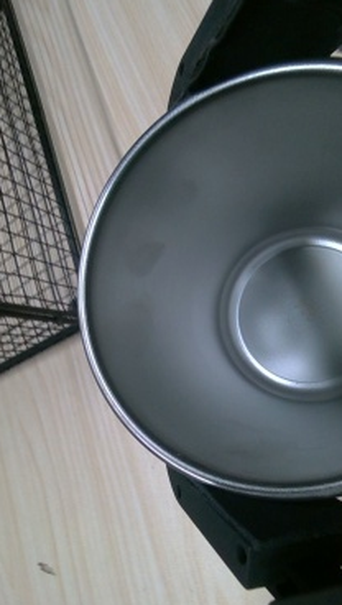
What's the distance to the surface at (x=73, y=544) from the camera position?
approximately 8.7 inches
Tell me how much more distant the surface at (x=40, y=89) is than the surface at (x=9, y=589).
approximately 1.6 inches
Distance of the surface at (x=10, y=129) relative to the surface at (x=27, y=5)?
approximately 4.2 inches
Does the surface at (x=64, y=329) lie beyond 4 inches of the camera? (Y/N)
Y
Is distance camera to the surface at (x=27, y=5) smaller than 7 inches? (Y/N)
N
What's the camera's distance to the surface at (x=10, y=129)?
approximately 11.5 inches
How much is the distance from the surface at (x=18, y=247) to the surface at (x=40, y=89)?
approximately 5.0 inches
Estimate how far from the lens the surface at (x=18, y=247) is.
approximately 10.8 inches
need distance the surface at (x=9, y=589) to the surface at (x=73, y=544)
approximately 3.0 inches
